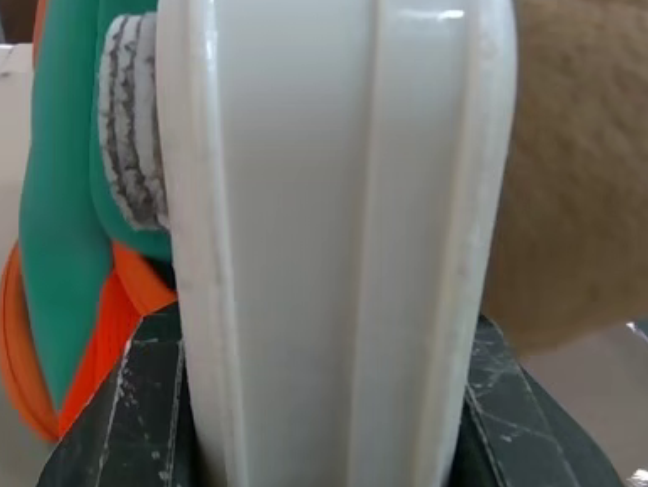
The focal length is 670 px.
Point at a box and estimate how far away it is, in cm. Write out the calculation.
Pixel: (342, 206)
Opposite edges: (179, 294), (480, 294)
Size in pixels = 480 - 179 = 301 px
Actual size: about 2.6 cm
Distance from the camera = focal length * actual size / size in pixels = 670 * 2.6 / 301 = 5.8 cm
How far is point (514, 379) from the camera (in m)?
0.07
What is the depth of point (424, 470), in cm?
6.0
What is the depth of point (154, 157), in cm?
6.4
